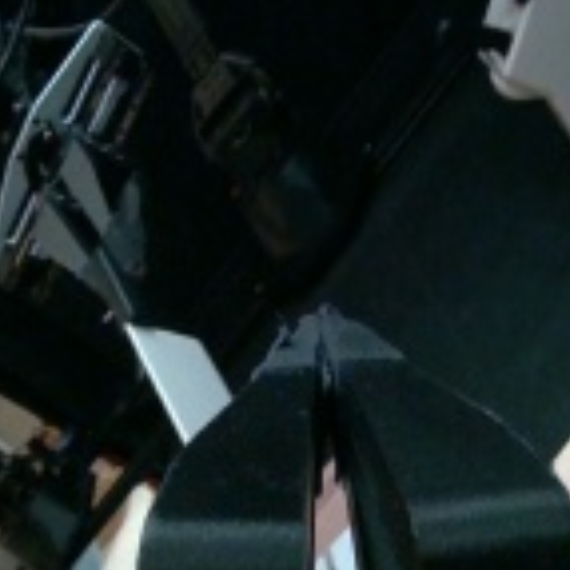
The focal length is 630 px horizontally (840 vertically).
estimated depth of the surface at (344, 21):
86.4 centimetres.
estimated depth of the surface at (364, 117):
86.5 centimetres.
estimated depth of the surface at (205, 496):
8.0 centimetres.
estimated depth of the surface at (300, 241):
75.2 centimetres.
estimated depth of the surface at (269, 448):
9.0 centimetres.
estimated depth of the surface at (340, 201):
73.8 centimetres.
the surface at (412, 9) depth (from camera):
87.2 centimetres.
point-to-point distance the surface at (412, 9)–the surface at (340, 201):
27.9 centimetres.
